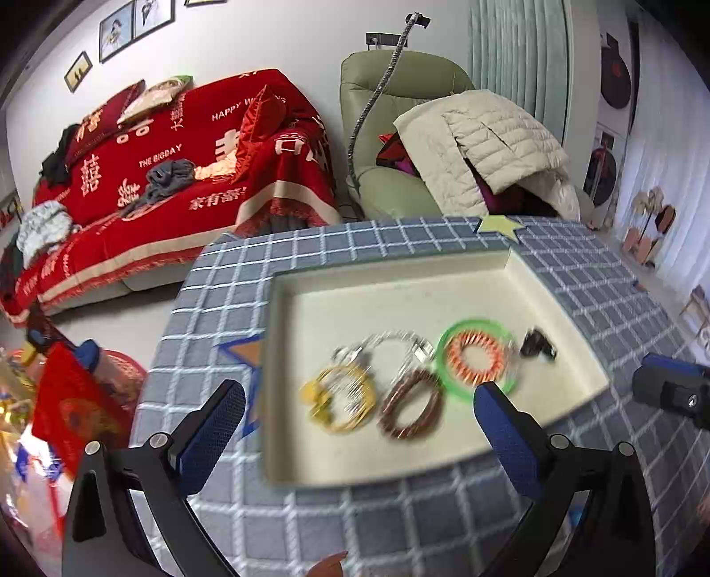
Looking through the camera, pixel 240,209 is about 0.780 meters away.
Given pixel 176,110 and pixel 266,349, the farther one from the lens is pixel 176,110.
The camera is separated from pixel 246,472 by 0.163 meters.
